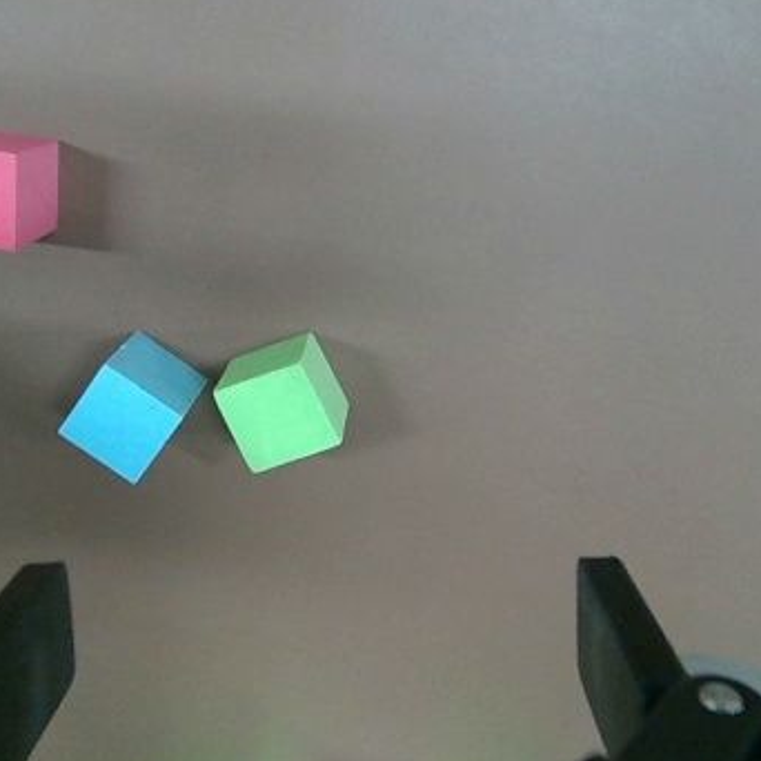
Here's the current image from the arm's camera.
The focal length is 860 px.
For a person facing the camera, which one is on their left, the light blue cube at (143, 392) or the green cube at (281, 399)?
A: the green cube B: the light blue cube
A
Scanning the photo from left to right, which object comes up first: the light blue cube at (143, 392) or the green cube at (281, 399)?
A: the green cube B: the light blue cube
B
